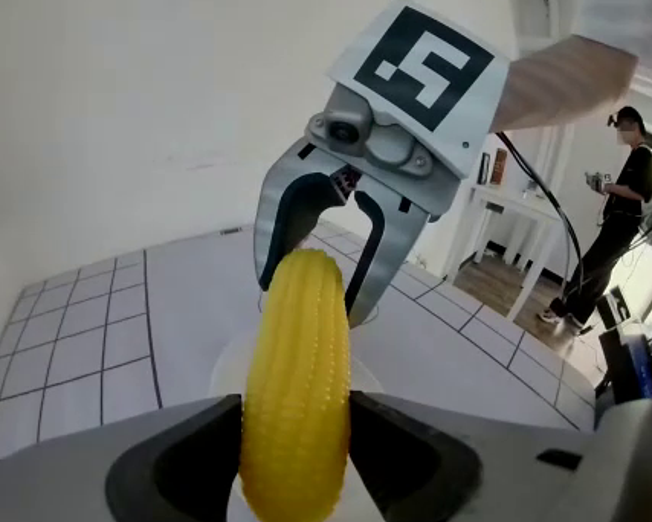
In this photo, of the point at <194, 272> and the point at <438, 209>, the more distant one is the point at <194, 272>.
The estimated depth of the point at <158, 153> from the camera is 29.0cm.
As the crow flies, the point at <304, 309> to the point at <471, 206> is 173.9cm.
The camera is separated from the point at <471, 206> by 147.8cm.
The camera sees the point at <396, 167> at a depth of 13.2cm.
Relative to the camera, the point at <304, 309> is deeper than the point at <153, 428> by 7.1cm.
